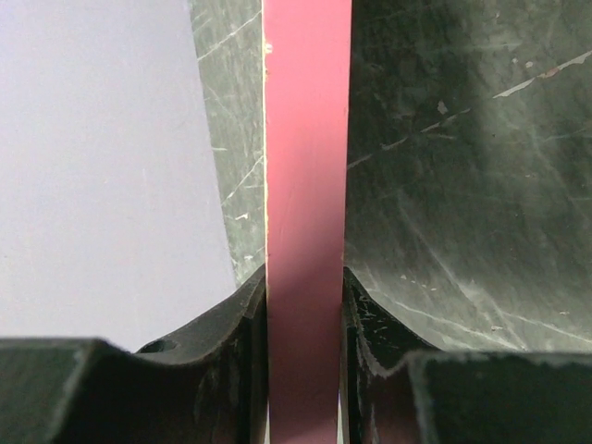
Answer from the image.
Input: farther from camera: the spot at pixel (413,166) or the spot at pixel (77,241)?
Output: spot at pixel (77,241)
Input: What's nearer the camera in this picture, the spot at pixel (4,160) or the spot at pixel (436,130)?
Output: spot at pixel (436,130)
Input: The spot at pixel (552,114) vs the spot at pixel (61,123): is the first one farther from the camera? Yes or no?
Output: no
